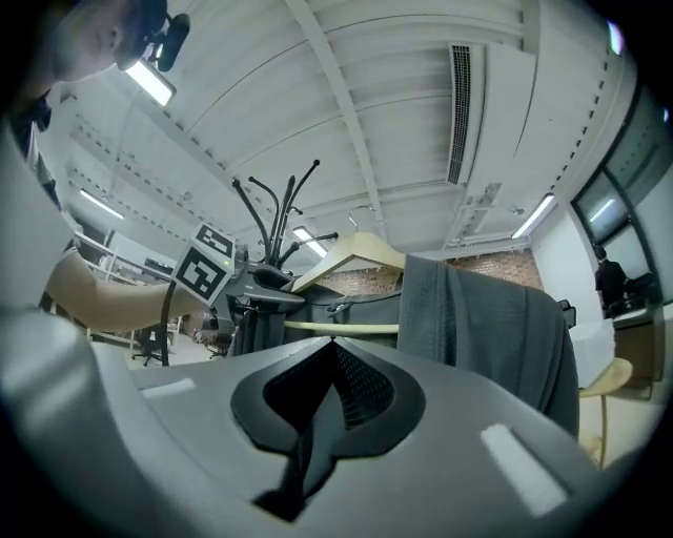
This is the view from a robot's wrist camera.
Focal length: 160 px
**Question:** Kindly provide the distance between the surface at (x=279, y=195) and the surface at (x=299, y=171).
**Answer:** 0.55 m

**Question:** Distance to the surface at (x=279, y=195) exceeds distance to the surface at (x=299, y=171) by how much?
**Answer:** 0.37 m

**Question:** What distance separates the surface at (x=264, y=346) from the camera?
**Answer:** 0.22 m

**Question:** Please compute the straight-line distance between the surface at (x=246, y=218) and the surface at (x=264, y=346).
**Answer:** 2.94 m

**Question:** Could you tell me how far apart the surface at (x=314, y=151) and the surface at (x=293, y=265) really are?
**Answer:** 3.21 m

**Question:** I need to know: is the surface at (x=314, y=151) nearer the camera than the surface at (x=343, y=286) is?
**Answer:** yes

